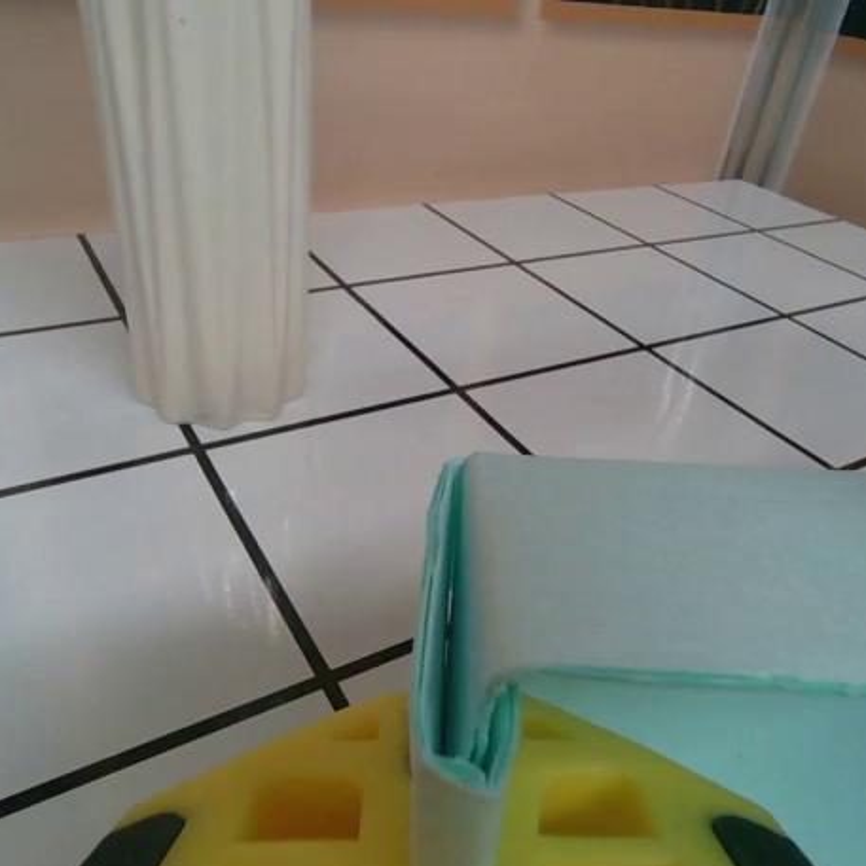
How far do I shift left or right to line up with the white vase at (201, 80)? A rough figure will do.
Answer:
left 0.06 m
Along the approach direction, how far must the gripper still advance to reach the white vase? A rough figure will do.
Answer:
0.14 m
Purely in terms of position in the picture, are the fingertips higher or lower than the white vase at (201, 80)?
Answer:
lower
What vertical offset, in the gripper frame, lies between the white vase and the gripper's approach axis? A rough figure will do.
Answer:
up 0.07 m
